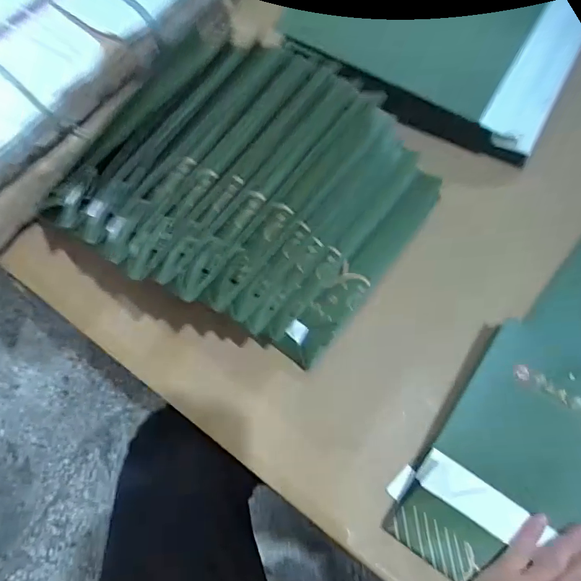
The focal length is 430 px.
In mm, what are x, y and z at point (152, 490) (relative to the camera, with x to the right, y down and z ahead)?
(-138, 200, 432)

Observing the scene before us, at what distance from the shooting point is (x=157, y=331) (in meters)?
0.48

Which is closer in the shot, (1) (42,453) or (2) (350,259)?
(2) (350,259)

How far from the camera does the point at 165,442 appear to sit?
1.462 feet

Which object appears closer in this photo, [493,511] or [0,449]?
[493,511]

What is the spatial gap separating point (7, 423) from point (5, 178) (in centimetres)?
95.9

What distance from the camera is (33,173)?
0.50m

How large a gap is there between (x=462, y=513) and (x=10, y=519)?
116.9 cm

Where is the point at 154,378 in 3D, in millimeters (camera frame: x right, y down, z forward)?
(-145, 94, 462)

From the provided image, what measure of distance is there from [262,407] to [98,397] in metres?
0.90

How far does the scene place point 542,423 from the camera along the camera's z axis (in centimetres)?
50.6

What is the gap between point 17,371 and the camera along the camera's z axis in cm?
121.7

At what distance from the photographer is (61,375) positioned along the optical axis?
1209 millimetres

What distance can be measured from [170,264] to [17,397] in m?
1.10

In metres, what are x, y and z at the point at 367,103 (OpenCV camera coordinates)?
(0.073, -0.177, 0.408)

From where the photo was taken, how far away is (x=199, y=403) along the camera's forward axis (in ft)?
1.48

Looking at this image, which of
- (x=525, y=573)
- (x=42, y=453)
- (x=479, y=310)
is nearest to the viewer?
(x=525, y=573)

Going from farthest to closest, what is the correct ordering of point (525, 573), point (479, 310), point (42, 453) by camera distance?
point (42, 453), point (479, 310), point (525, 573)

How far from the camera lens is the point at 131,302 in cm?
50.1

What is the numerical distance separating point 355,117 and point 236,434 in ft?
1.08

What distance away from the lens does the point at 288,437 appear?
42.7 centimetres
